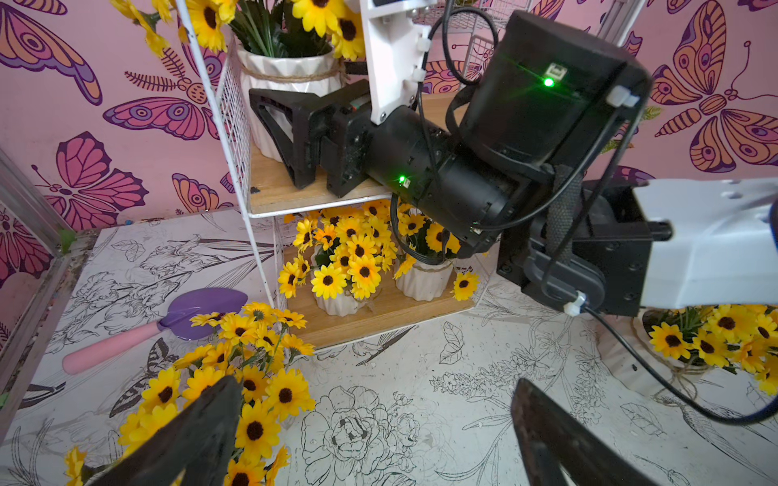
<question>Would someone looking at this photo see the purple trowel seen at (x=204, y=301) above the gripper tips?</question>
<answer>Yes</answer>
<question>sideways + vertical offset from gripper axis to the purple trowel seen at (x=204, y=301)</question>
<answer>Left by 25.3 cm, then down by 17.1 cm</answer>
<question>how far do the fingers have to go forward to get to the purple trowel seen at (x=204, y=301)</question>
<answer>25.6 cm</answer>
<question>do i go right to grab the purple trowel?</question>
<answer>No</answer>
